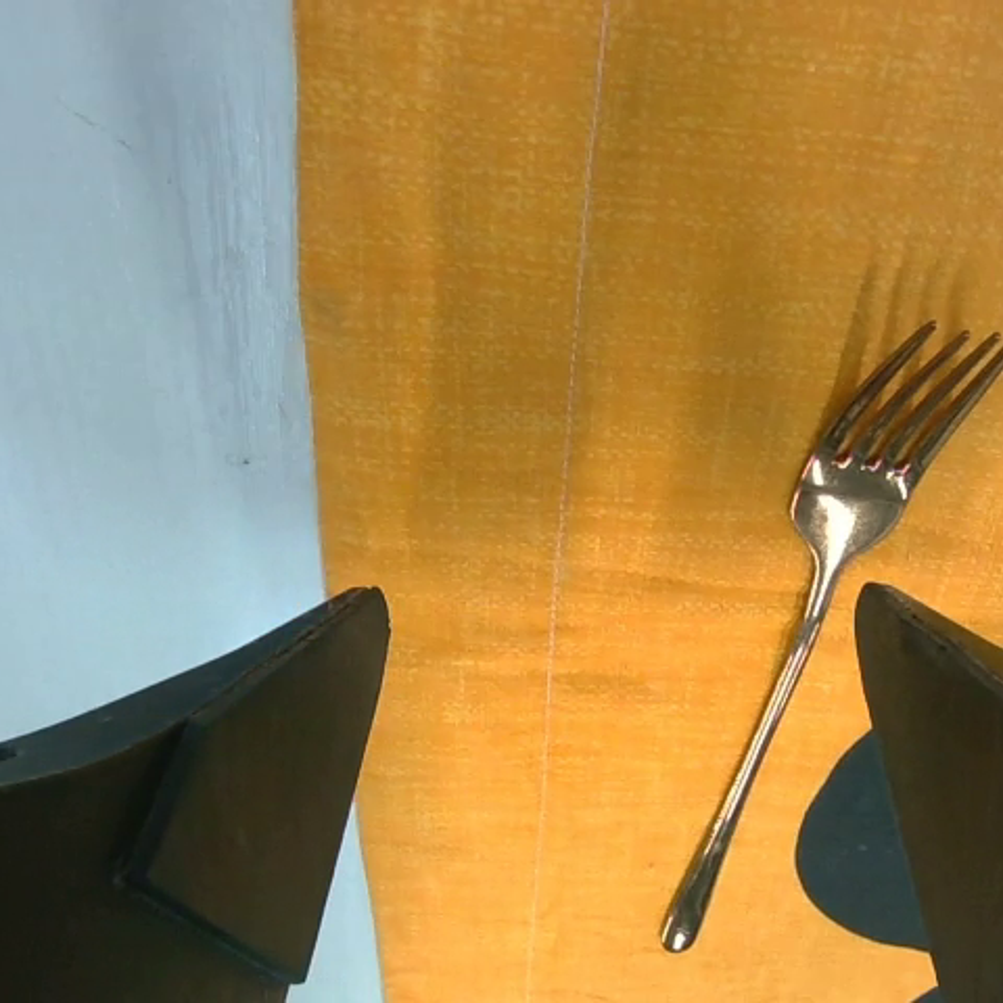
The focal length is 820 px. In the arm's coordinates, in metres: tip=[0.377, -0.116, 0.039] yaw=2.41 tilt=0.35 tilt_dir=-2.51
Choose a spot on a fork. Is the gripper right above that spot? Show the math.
Fork: at (864, 471)
Spot straight below the gripper: (611, 549)
Gap right in the image ≈ 0.048 m
Gap up in the image ≈ 0.018 m
Image right, in the arm's axes = (cos(yaw), sin(yaw)) = (cos(2.41), sin(2.41)) = (-0.744, 0.668)
Image up, in the arm's axes = (-sin(yaw), cos(yaw)) = (-0.668, -0.744)
Move = gap right × image right + gap up × image up = 0.048 × (-0.744, 0.668) + 0.018 × (-0.668, -0.744) = (-0.048, 0.019) m
Target = tip + move = (0.377, -0.116) + (-0.048, 0.019) = (0.329, -0.097) m
Distance to move = √((-0.048)² + 0.019²) = 0.052 m
Lined up (within 0.02 m)? 0.052 ≥ 0.02, so no
